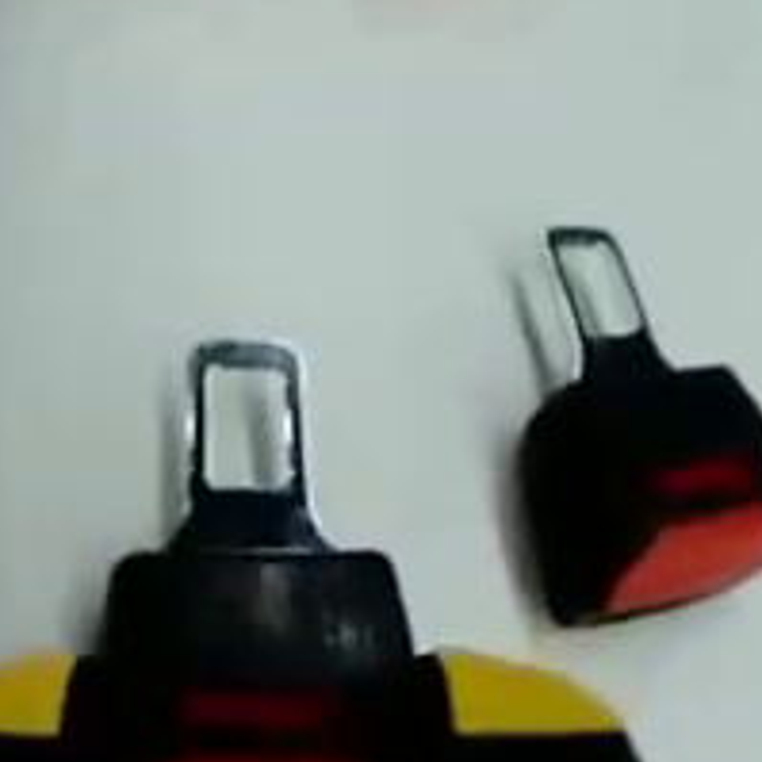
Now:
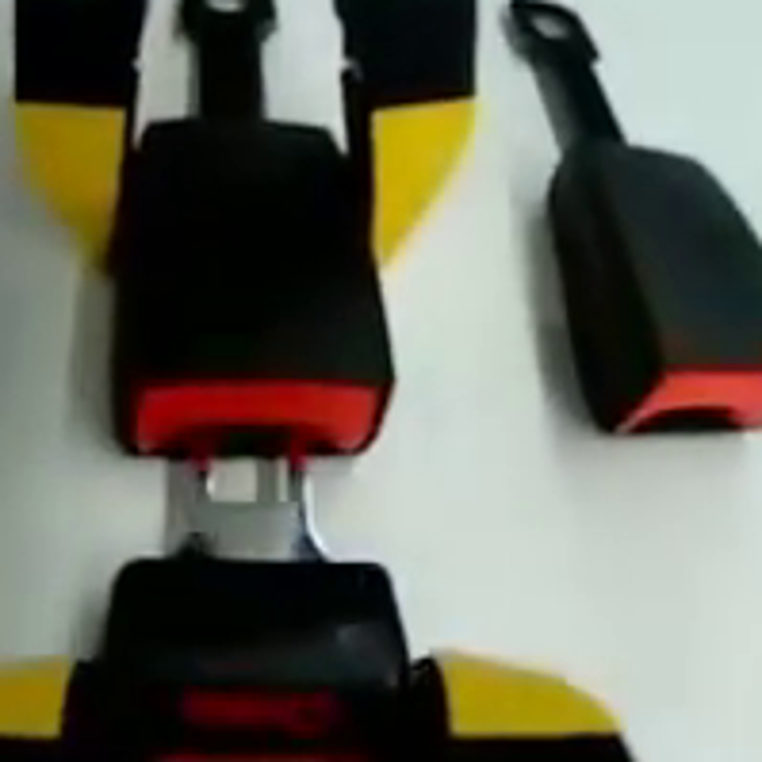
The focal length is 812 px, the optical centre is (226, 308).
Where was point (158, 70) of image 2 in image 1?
out of view
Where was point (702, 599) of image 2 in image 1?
[461, 14]
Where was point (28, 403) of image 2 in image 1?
out of view
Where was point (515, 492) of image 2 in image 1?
out of view
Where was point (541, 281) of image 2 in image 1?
out of view
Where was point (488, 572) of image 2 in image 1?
out of view
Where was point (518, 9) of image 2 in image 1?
out of view
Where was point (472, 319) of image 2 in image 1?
out of view
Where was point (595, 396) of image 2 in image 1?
out of view
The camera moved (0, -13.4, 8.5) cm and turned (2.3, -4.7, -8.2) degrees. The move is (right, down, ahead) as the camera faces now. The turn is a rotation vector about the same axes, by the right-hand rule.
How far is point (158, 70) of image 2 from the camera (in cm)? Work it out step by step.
Same point in image 1: out of view, so can't triangulate
Depth ≈ 21.7 cm
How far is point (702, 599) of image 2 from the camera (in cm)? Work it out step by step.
Same point in image 1: (461, 14)
Lens distortion: too large to triangulate
Depth ≈ 14.7 cm
